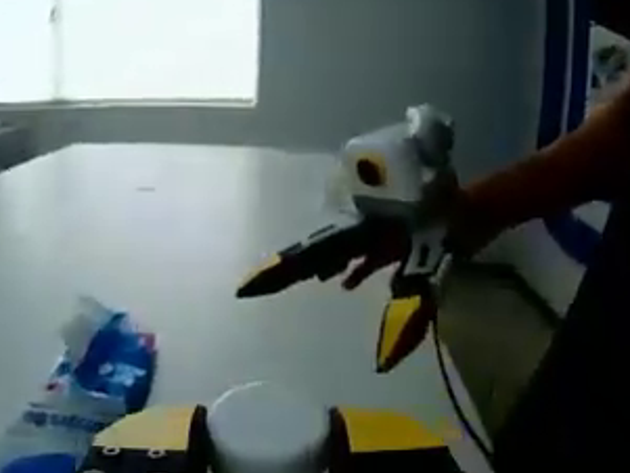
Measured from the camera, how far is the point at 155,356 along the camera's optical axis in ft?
1.578

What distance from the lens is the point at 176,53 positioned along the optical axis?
2134 millimetres

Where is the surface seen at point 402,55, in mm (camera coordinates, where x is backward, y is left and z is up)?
(-2006, -437, 870)

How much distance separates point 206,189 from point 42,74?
194.5 cm

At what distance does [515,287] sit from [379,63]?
1454 millimetres

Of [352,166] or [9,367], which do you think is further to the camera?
[9,367]

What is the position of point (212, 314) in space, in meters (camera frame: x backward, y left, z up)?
(-0.585, 0.138, -0.108)

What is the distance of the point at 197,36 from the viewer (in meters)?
2.091

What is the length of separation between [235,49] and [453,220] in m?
2.055

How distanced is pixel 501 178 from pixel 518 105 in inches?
77.40

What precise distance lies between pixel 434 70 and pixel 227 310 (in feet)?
6.018

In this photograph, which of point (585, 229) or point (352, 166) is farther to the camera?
point (585, 229)

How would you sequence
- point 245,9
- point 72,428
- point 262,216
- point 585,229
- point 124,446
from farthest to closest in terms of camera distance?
point 245,9
point 585,229
point 262,216
point 72,428
point 124,446

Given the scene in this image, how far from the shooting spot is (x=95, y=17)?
2.068 metres

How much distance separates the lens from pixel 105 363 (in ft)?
1.320

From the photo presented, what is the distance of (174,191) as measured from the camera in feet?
3.577

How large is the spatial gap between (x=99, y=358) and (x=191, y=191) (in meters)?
0.739

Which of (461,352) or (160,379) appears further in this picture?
(461,352)

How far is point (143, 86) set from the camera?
221.5 cm

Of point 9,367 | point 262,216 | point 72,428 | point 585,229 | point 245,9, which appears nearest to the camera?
point 72,428

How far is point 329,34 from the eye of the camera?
1995mm

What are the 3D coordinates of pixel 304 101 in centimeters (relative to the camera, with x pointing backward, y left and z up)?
(-213.1, 4.9, 66.6)

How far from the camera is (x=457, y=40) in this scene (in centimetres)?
195.8
